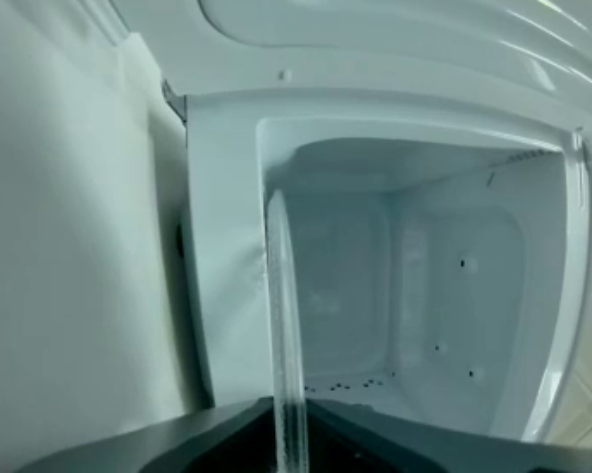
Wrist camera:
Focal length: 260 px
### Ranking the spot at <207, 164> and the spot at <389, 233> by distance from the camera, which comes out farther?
spot at <389, 233>

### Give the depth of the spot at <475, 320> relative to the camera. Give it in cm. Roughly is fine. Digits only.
21

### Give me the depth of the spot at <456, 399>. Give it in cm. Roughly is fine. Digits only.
22

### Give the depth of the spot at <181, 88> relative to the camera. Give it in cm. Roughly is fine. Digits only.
8

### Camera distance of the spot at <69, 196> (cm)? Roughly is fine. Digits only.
6

